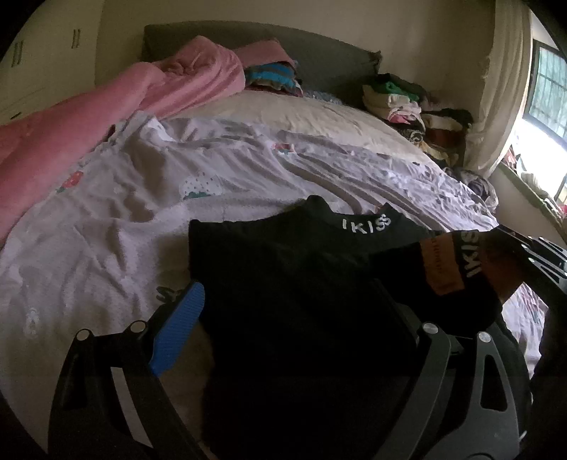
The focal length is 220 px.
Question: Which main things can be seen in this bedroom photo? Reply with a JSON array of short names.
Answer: ["bed", "headboard", "printed bedsheet", "black garment", "pink blanket", "pile of folded clothes", "curtain", "window", "robot gripper"]

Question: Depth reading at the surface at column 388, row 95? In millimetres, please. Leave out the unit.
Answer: 1268

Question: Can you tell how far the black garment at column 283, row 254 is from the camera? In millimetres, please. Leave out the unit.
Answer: 189

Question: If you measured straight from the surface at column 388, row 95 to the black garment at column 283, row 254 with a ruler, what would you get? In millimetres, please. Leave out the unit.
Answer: 1660

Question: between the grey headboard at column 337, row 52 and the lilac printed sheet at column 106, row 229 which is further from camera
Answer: grey headboard

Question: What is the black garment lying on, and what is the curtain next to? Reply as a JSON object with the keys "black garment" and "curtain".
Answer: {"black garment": "on the bed", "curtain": "next to the window"}

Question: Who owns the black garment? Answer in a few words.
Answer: Can't tell from the photo.

